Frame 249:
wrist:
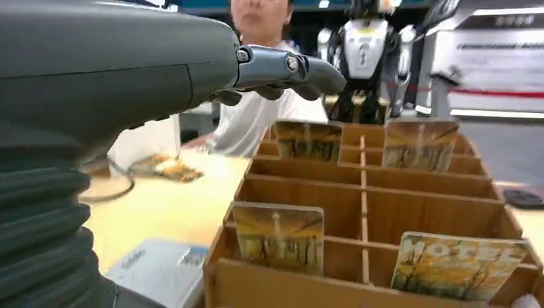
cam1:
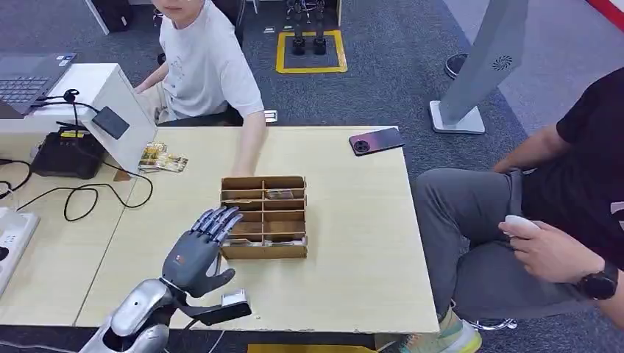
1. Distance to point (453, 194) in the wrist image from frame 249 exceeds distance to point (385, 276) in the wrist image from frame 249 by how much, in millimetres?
43 mm.
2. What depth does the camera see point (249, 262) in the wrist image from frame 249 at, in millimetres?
181 mm.
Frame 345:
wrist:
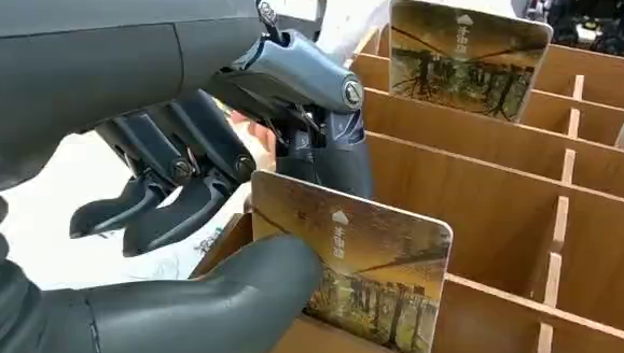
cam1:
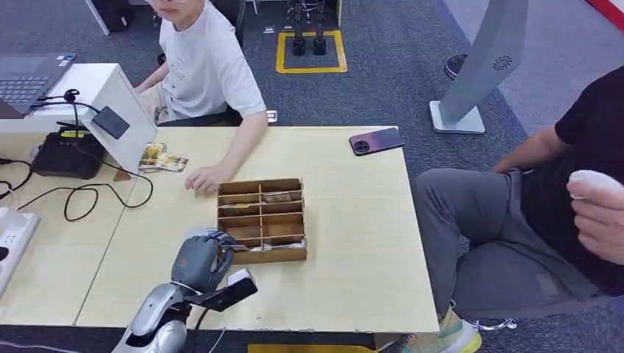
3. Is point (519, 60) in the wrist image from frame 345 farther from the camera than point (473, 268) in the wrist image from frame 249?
Yes.
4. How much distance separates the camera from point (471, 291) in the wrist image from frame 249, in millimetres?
148 mm.
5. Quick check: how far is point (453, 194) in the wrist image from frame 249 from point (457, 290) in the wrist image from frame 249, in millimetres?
93 mm.
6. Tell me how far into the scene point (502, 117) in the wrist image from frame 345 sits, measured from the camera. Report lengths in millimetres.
185 mm.
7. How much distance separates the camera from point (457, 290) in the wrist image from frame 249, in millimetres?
150 mm.
